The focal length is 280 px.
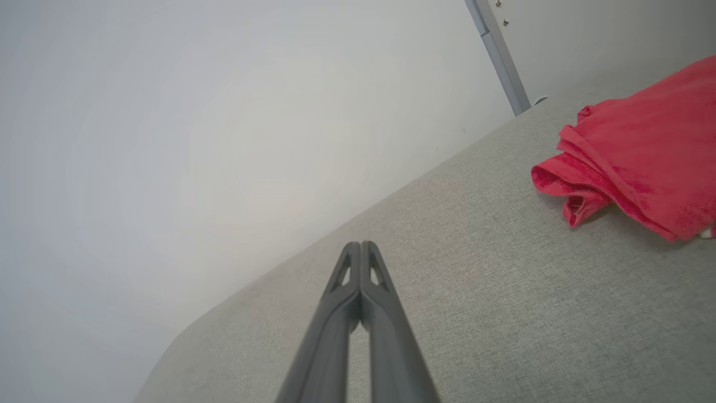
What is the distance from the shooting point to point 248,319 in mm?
436

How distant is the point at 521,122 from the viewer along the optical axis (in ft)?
1.231

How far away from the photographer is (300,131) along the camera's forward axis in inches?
21.70

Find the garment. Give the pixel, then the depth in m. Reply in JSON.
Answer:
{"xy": [644, 151], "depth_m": 0.178}

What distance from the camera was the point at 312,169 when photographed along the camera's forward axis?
0.575 meters

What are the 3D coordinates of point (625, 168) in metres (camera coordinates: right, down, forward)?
(0.177, -0.035, 0.178)

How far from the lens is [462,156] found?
403 mm

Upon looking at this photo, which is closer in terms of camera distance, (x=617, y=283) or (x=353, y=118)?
(x=617, y=283)

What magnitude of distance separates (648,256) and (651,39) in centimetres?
65.1

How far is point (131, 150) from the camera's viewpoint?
1.706 feet

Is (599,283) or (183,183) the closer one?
(599,283)

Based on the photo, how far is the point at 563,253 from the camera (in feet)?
0.644

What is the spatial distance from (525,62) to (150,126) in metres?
0.749

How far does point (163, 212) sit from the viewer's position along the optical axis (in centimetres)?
56.6

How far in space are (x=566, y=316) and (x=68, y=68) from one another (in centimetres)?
77.3

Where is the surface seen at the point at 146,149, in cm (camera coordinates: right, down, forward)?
(-40.9, -13.9, 52.3)

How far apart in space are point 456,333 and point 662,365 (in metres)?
0.109

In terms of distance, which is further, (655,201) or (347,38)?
(347,38)
